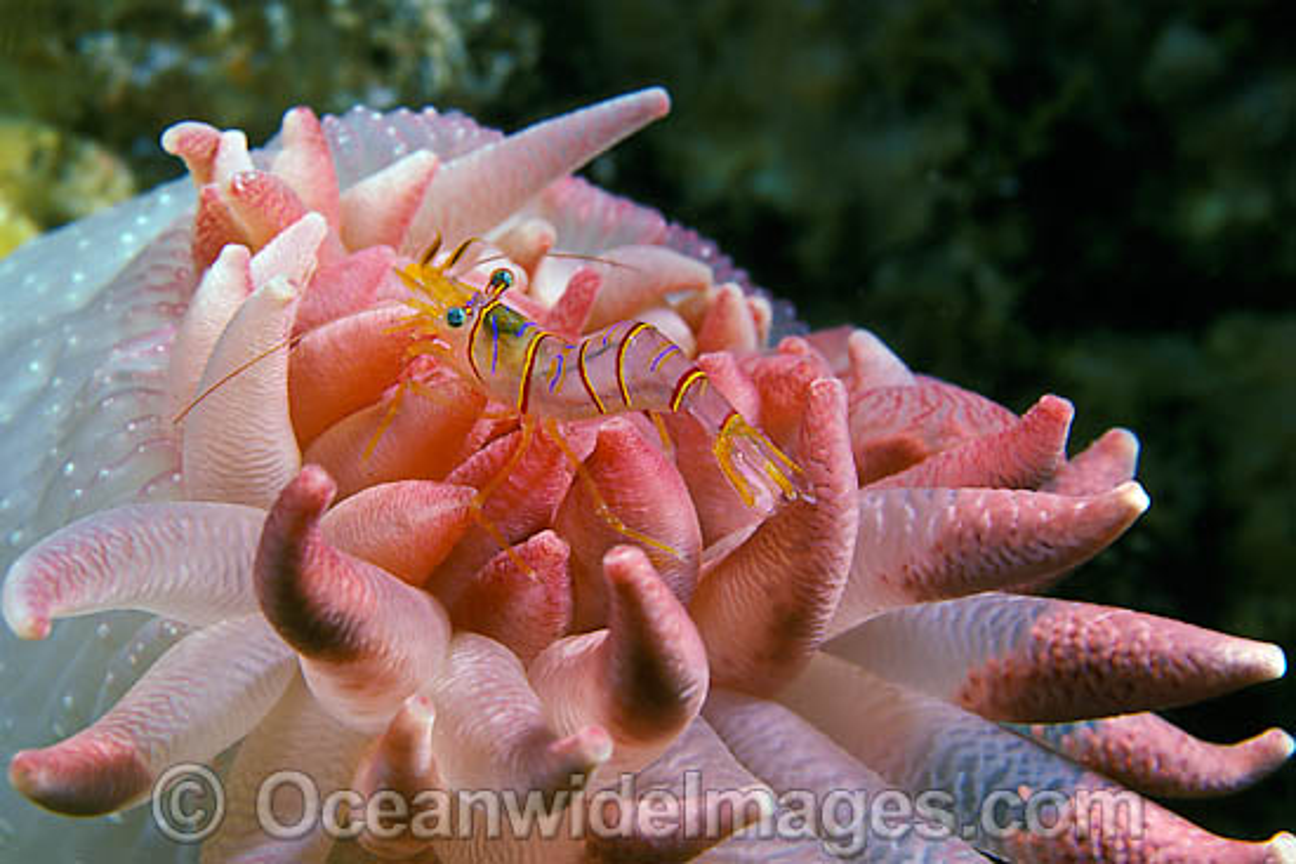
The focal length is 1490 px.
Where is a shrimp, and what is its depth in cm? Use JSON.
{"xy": [585, 370], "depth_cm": 9.2}
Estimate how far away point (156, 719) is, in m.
0.078
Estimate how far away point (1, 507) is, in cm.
9.7
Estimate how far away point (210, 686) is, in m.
0.080
